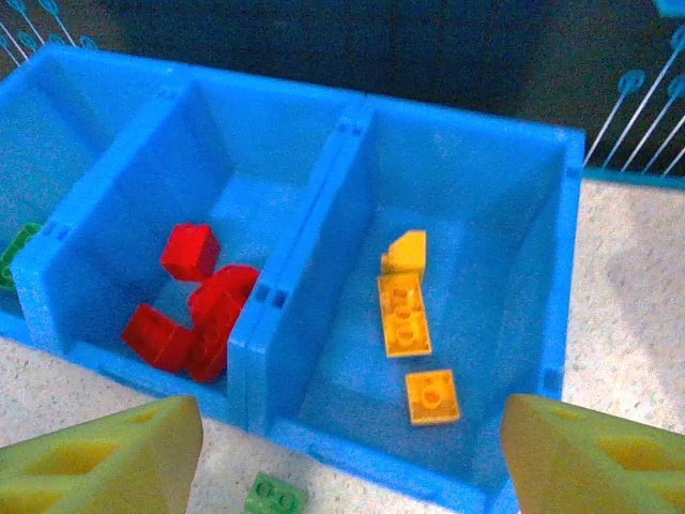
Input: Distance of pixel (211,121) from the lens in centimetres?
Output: 36.4cm or so.
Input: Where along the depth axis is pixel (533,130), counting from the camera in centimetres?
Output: I'd say 27.7cm.
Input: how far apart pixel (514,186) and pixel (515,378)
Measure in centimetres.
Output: It comes to 14.6cm.
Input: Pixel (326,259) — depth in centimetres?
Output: Somewhere near 27.7cm.
